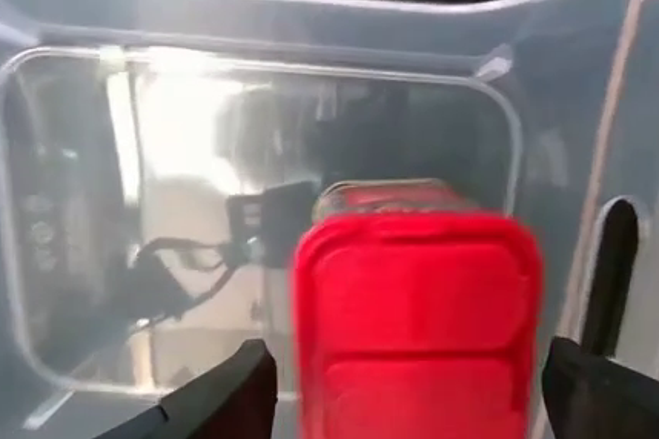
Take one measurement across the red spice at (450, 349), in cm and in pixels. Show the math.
Real span ≈ 5.0 cm
Opposite edges: (295, 349), (535, 349)
Span in the image = 535 − 295 = 240 px
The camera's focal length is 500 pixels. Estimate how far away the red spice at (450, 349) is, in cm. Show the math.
Depth = focal length × real span ÷ span in the image = 500 × 5.0 ÷ 240 = 10.4 cm
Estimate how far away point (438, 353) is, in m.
0.102
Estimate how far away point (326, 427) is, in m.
0.105
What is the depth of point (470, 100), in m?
0.187
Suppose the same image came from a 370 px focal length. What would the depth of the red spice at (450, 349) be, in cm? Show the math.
Depth = focal length × real span ÷ span in the image = 370 × 5.0 ÷ 240 = 7.7 cm
